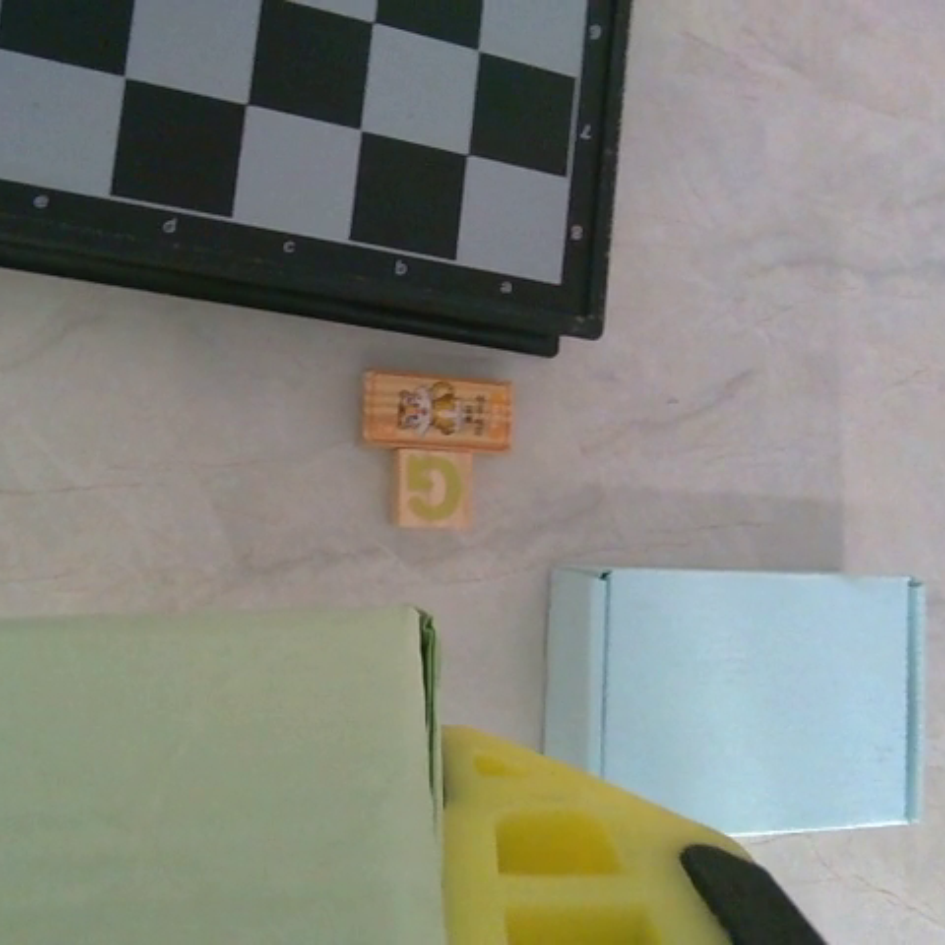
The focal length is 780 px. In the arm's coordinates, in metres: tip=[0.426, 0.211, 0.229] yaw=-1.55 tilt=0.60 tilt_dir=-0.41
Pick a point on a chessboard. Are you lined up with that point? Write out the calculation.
Chessboard: at (367, 162)
Where the gripper would land, going straight down: (259, 610)
Offset right in the picture ~ 0.032 m
Offset up in the picture ~ 0.159 m
Picture right, in the arm's axes = (cos(yaw), sin(yaw)) = (cos(-1.55), sin(-1.55)) = (0.021, -1.000)
Picture up, in the arm's axes = (-sin(yaw), cos(yaw)) = (1.000, 0.021)
Move = offset right * picture right + offset up * picture up = 0.032 * (0.021, -1.000) + 0.159 * (1.000, 0.021) = (0.160, -0.029) m
Target = tip + move = (0.426, 0.211) + (0.160, -0.029) = (0.586, 0.182) m
Distance to move = sqrt(0.160**2 + (-0.029)**2) = 0.163 m
Lined up (within 0.02 m)? 0.163 >= 0.02, so no
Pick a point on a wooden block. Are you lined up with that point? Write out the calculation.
Wooden block: at (424, 412)
Where the gripper would land, going straight down: (259, 610)
Offset right in the picture ~ 0.062 m
Offset up in the picture ~ 0.077 m
Picture right, in the arm's axes = (cos(yaw), sin(yaw)) = (cos(-1.55), sin(-1.55)) = (0.021, -1.000)
Picture up, in the arm's axes = (-sin(yaw), cos(yaw)) = (1.000, 0.021)
Move = offset right * picture right + offset up * picture up = 0.062 * (0.021, -1.000) + 0.077 * (1.000, 0.021) = (0.078, -0.060) m
Target = tip + move = (0.426, 0.211) + (0.078, -0.060) = (0.504, 0.151) m
Distance to move = sqrt(0.078**2 + (-0.060)**2) = 0.098 m
Lined up (within 0.02 m)? 0.098 >= 0.02, so no
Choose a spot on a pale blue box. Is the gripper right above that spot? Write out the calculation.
Pale blue box: at (749, 699)
Where the gripper would land, going straight down: (259, 610)
Offset right in the picture ~ 0.185 m
Offset up in the picture ~ -0.037 m
Picture right, in the arm's axes = (cos(yaw), sin(yaw)) = (cos(-1.55), sin(-1.55)) = (0.021, -1.000)
Picture up, in the arm's axes = (-sin(yaw), cos(yaw)) = (1.000, 0.021)
Move = offset right * picture right + offset up * picture up = 0.185 * (0.021, -1.000) + (-0.037) * (1.000, 0.021) = (-0.033, -0.186) m
Target = tip + move = (0.426, 0.211) + (-0.033, -0.186) = (0.393, 0.025) m
Distance to move = sqrt((-0.033)**2 + (-0.186)**2) = 0.189 m
Lined up (within 0.02 m)? 0.189 >= 0.02, so no
